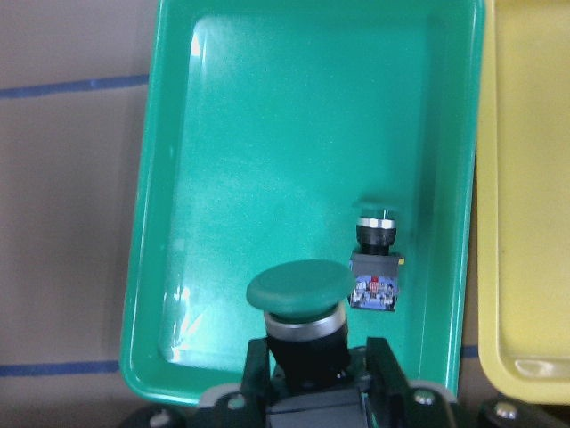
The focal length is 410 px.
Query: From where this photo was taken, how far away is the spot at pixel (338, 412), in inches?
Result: 5.2
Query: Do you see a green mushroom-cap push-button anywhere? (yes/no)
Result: yes
